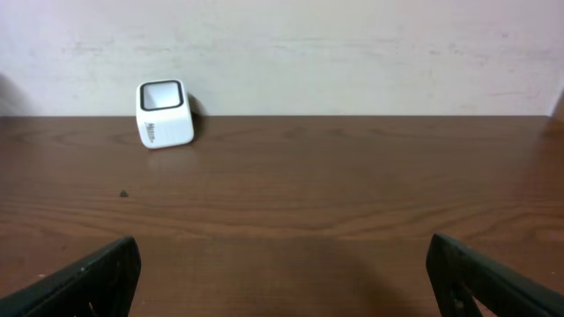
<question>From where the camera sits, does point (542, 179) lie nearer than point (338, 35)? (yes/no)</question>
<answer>Yes</answer>
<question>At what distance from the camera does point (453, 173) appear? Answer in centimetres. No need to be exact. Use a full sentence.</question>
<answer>The camera sees point (453, 173) at a depth of 42 cm.</answer>
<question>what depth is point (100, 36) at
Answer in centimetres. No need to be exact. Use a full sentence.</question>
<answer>As far as I can tell, point (100, 36) is 54 cm from the camera.</answer>
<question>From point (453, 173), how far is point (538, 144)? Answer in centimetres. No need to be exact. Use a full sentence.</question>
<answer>The direct distance between point (453, 173) and point (538, 144) works out to 21 cm.</answer>
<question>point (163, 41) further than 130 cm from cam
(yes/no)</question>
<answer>No</answer>
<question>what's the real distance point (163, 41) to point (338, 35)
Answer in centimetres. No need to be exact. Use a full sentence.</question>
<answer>A straight line from point (163, 41) to point (338, 35) would be 33 cm long.</answer>
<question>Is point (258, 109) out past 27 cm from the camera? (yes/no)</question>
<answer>Yes</answer>
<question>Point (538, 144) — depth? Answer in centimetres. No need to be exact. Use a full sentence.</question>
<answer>The camera depth at point (538, 144) is 49 cm.</answer>
